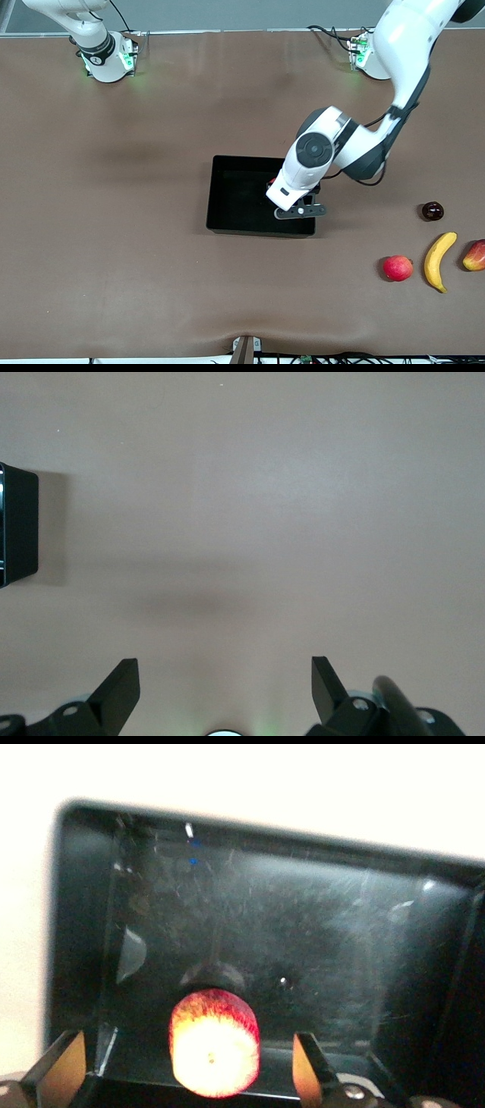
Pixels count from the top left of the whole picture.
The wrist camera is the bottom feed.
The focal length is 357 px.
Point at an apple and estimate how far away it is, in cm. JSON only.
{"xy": [213, 1041], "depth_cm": 24.0}
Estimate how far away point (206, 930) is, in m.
0.292
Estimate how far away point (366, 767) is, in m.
0.270
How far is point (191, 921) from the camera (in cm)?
29.0
